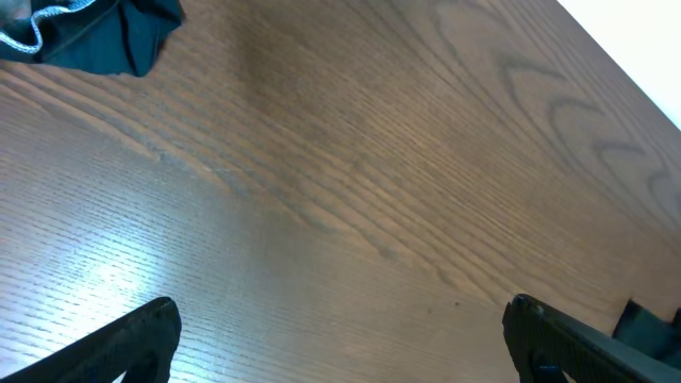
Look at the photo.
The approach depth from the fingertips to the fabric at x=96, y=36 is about 172 mm.
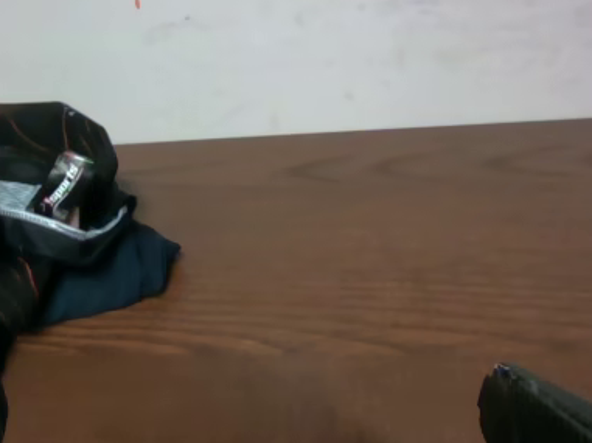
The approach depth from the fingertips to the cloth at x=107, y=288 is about 236 mm.
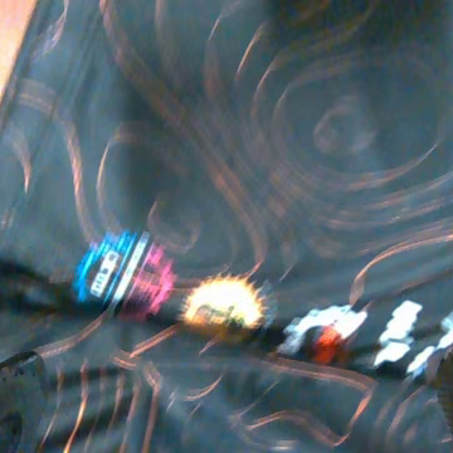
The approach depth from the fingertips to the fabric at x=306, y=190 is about 117 mm.
